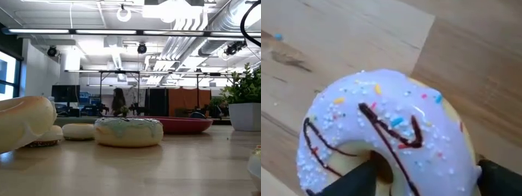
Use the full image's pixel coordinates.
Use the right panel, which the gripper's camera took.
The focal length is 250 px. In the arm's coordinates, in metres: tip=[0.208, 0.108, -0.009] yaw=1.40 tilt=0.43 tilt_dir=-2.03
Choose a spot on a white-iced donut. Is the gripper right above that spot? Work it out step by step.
White-iced donut: pixel (389, 161)
Where the gripper would land: (430, 170)
Gap right in the image ≈ -0.007 m
Gap up in the image ≈ 0.012 m
Image right, in the arm's axes = (cos(yaw), sin(yaw)) = (cos(1.40), sin(1.40)) = (0.170, 0.985)
Image up, in the arm's axes = (-sin(yaw), cos(yaw)) = (-0.985, 0.170)
Move = gap right · image right + gap up · image up = -0.007 · (0.170, 0.985) + 0.012 · (-0.985, 0.170) = (-0.013, -0.005) m
Target = tip + move = (0.208, 0.108) + (-0.013, -0.005) = (0.195, 0.103) m
Distance to move = √((-0.013)² + (-0.005)²) = 0.014 m
Lined up (within 0.02 m)? 0.014 < 0.02, so yes
